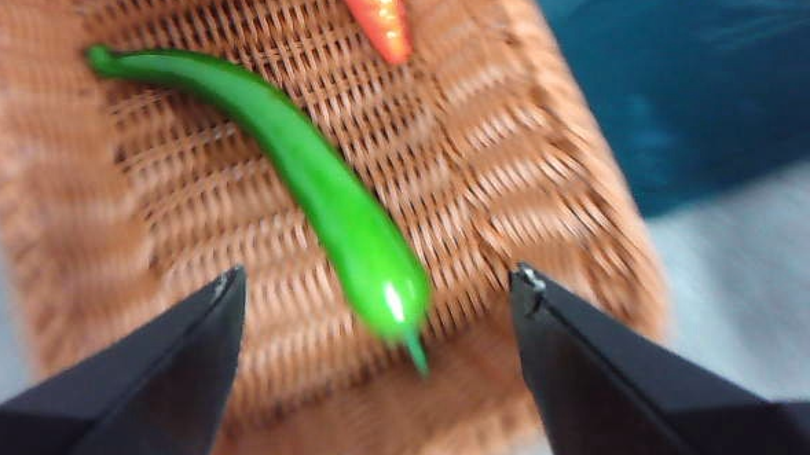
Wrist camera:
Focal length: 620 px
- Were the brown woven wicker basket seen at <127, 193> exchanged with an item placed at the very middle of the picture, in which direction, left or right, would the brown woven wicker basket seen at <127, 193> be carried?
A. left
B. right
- B. right
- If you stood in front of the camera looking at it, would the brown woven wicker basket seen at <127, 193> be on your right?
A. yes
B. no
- A. yes
